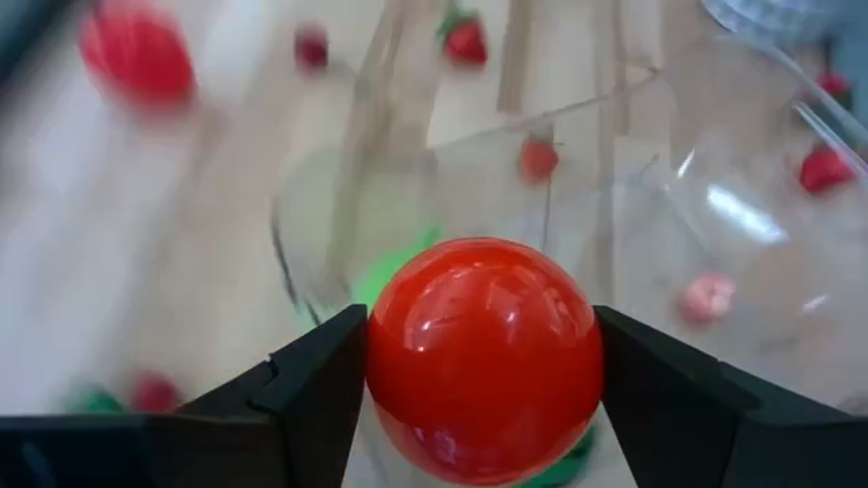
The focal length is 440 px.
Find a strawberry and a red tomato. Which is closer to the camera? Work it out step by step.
Strawberry: pixel (827, 171), depth ≈ 29.8 cm
Red tomato: pixel (486, 343), depth ≈ 8.5 cm
Compare the depths: 8.5 < 29.8
Closer: red tomato
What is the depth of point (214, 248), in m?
0.26
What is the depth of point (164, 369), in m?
0.23
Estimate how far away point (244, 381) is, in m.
0.07
